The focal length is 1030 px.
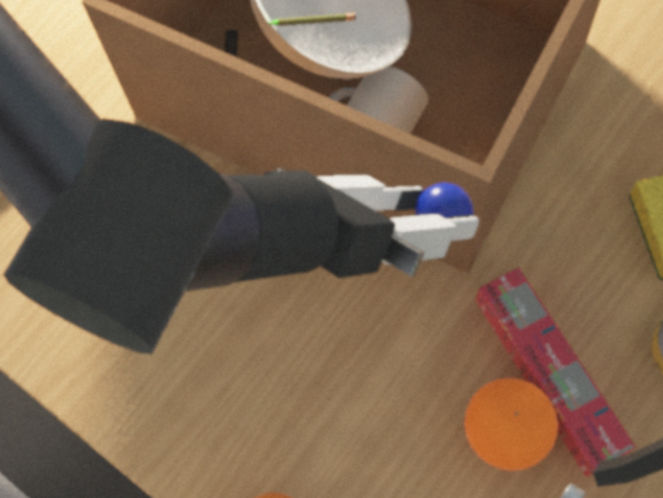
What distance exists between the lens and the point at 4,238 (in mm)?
1074

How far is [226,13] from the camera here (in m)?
1.157

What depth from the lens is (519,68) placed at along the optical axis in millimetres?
1114

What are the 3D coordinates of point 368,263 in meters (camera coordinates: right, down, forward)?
(0.022, 0.009, 0.631)

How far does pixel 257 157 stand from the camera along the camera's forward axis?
104.2 centimetres

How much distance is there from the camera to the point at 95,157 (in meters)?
0.487

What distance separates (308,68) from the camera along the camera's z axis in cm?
99.7

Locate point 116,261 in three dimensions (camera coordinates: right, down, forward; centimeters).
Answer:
(-9.9, 0.6, 46.8)

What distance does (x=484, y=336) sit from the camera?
101.4 cm

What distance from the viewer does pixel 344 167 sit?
3.127ft

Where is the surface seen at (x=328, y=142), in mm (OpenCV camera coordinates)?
(-3, -96, 919)

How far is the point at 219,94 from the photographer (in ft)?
3.098
